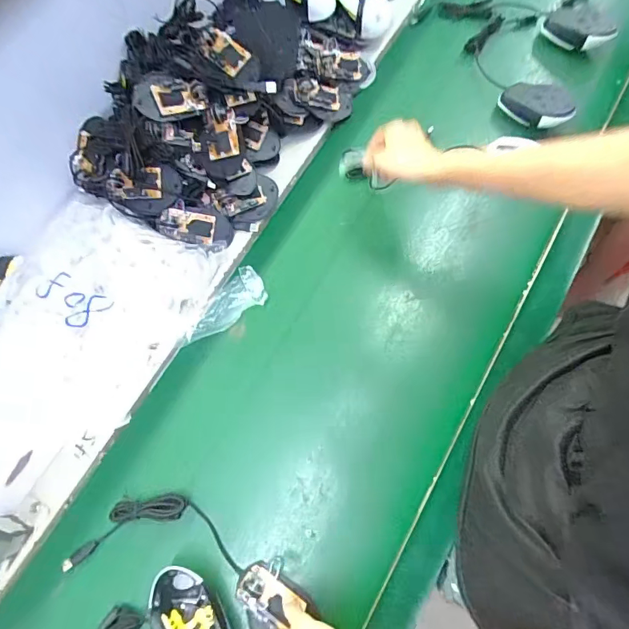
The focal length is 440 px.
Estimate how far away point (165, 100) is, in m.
0.64
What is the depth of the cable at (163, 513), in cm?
56.0
